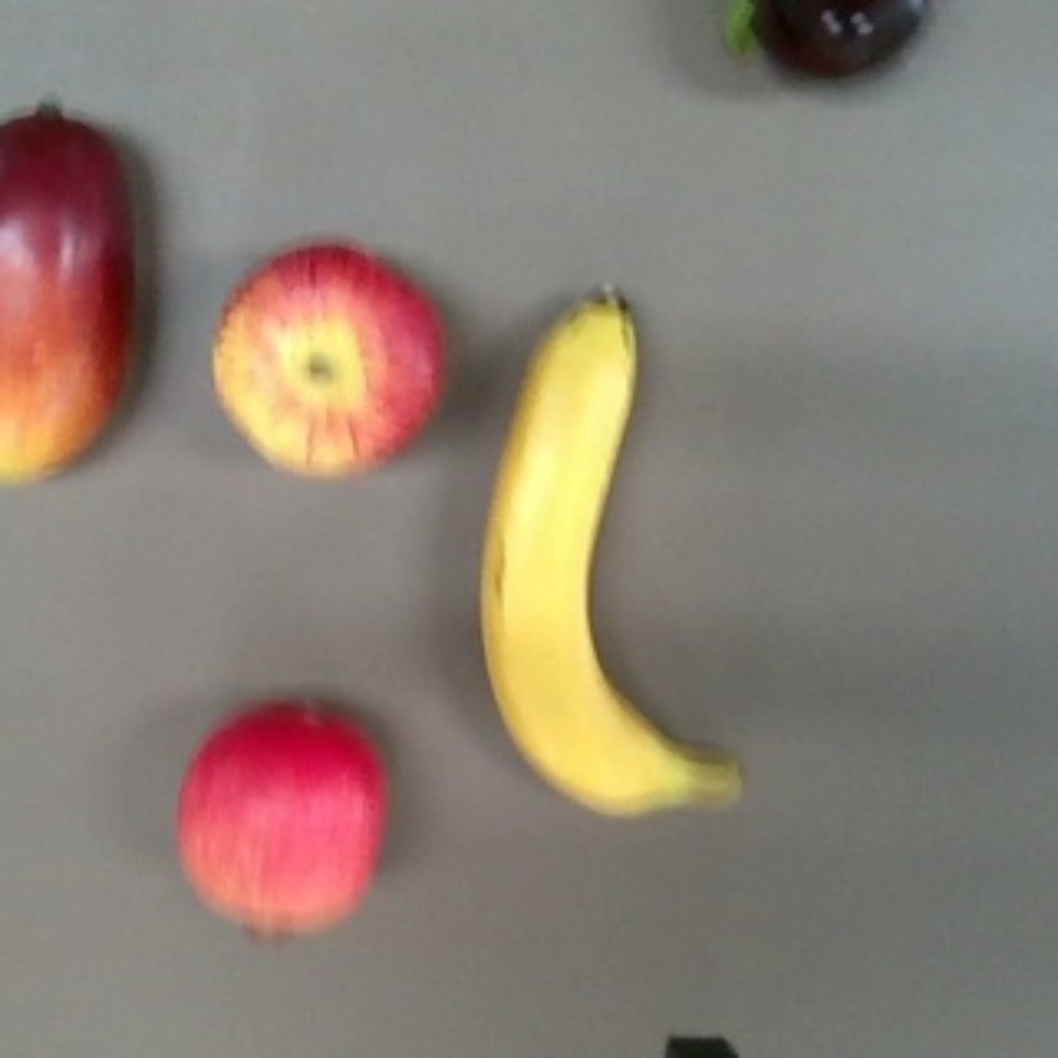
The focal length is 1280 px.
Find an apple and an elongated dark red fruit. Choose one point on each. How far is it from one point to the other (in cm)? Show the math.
Apple: at (331, 344), depth ≈ 39.5 cm
Elongated dark red fruit: at (31, 252), depth ≈ 39.8 cm
Gap in the image plane ≈ 9.8 cm
Depth gap = 39.8 − 39.5 = 0.3 cm
Total distance = √(gap in the image plane² + depth gap²) = √(9.8² + 0.3²) = 9.8 cm
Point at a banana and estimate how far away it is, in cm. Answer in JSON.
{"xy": [578, 730], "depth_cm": 45.6}
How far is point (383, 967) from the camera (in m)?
0.522
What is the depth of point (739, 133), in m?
0.435
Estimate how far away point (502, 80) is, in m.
0.433
